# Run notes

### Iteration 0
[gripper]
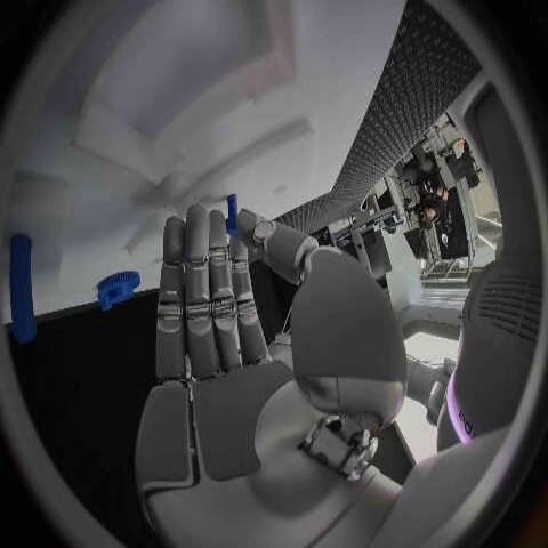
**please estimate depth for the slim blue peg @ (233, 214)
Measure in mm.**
115 mm.

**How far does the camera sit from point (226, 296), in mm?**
95 mm.

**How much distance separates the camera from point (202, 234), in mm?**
91 mm.

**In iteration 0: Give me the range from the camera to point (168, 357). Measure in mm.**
70 mm.


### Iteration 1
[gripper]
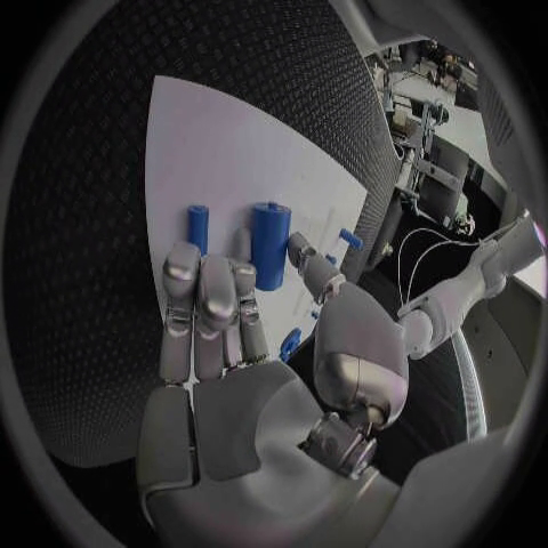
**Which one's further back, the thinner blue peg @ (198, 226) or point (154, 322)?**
Point (154, 322).

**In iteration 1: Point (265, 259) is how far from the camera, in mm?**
128 mm.

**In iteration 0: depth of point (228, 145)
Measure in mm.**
75 mm.

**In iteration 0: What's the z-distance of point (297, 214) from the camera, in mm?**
292 mm.

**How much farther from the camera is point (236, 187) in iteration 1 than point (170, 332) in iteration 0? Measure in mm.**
34 mm.

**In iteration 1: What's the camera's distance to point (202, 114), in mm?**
70 mm.

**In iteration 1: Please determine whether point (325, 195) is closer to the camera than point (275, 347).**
Yes.

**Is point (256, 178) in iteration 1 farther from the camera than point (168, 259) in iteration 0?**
Yes.

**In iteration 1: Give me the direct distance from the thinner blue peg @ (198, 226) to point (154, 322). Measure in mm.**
88 mm.

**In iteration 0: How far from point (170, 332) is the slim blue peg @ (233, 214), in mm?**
81 mm.

